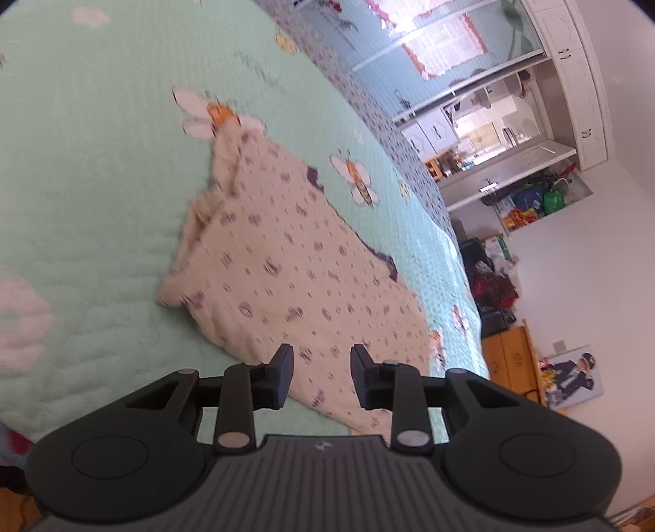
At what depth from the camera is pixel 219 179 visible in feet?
0.852

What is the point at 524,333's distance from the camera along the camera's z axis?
1.451 m

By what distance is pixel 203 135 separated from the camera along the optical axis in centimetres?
26.3

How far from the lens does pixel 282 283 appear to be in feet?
0.917

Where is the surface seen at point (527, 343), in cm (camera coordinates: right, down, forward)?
(114.4, 37.5, 139.7)

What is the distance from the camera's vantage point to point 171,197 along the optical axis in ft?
0.692

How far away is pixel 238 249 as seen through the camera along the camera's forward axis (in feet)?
0.816

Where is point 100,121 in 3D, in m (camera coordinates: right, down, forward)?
(-0.175, -0.122, 0.167)

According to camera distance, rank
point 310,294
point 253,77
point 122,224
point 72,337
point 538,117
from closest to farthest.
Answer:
point 72,337
point 122,224
point 310,294
point 253,77
point 538,117

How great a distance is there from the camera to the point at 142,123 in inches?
8.00

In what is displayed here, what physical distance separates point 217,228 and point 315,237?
14.1 cm

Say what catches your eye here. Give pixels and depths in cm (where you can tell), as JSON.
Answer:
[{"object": "wooden chest", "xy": [512, 360], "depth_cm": 142.2}, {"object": "white cabinet", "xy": [573, 90]}, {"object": "mint green quilted bedspread", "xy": [93, 172], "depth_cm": 15.8}]

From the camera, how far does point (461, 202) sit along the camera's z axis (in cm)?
258.4

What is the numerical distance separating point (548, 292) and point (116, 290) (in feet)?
8.433

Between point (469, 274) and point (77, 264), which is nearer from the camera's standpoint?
point (77, 264)

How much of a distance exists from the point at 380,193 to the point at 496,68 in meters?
2.190

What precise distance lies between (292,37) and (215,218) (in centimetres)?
81.1

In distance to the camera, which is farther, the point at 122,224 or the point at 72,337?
the point at 122,224
